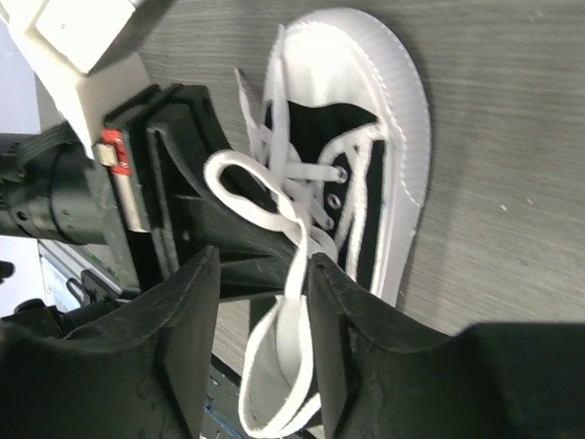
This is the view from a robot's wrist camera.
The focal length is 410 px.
**Is the shoe on the gripper's right or left side?**
right

**How much approach distance remains between the fingertips and the shoe, in cm? Just the number.**
7.7

